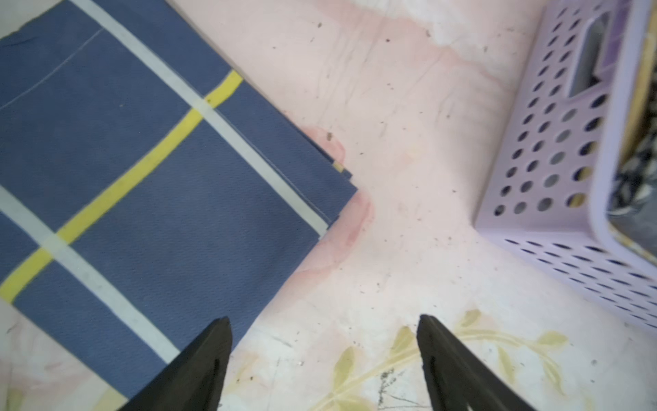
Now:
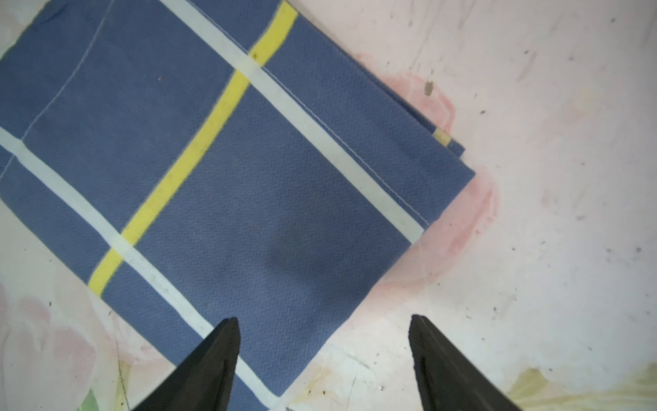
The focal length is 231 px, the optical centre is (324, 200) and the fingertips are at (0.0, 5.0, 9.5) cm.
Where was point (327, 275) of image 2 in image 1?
[258, 264]
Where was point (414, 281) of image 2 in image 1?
[324, 267]
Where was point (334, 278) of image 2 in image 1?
[264, 266]
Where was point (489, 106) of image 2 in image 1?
[365, 150]
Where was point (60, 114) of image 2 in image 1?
[6, 122]
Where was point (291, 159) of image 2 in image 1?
[232, 174]
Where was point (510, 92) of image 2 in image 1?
[375, 143]
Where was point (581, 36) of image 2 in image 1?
[408, 117]
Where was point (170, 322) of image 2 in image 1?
[99, 319]
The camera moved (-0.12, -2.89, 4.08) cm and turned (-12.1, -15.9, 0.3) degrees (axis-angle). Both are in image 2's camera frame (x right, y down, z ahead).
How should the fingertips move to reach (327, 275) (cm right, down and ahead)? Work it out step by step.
In image 1: (258, 264)
Lens distortion: small
Corrected for the turn = (258, 264) rotated by (12.1, 15.9, -0.3) degrees = (325, 212)
Shift in y = 212 - 275 = -63 px
Pixels from centre = 212 - 200 = 12 px
Depth = (focal length × move down - pixels from centre × move ahead) / shift = (231 × (-2.89) - 12 × 4.08) / (-63) = (-667.59 - 48.96) / (-63) = -716.55 / (-63) = 11.4 cm
Right of the camera ≈ 0.2 cm
Down from the camera ≈ 3.5 cm
From the fingertips = (right, down, depth) - fingertips = (0.2, 3.5, 11.4) - (0.0, 5.0, 9.5) = (0.2, -1.5, 1.9) cm
Between the fingers? no
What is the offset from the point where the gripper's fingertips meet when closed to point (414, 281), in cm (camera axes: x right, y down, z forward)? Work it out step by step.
In image 1: (324, 267)
Lens distortion: small
Corrected for the turn = (324, 267) rotated by (12.1, 15.9, -0.3) degrees = (389, 218)
Shift in y = 218 - 281 = -63 px
Pixels from centre = 218 - 200 = 18 px
Depth = (focal length × move down - pixels from centre × move ahead) / shift = (231 × (-2.89) - 18 × 4.08) / (-63) = (-667.59 - 73.44) / (-63) = -741.03 / (-63) = 11.8 cm
Right of the camera ≈ 4.6 cm
Down from the camera ≈ 3.9 cm
From the fingertips = (right, down, depth) - fingertips = (4.6, 3.9, 11.8) - (0.0, 5.0, 9.5) = (4.6, -1.1, 2.3) cm
Between the fingers? no
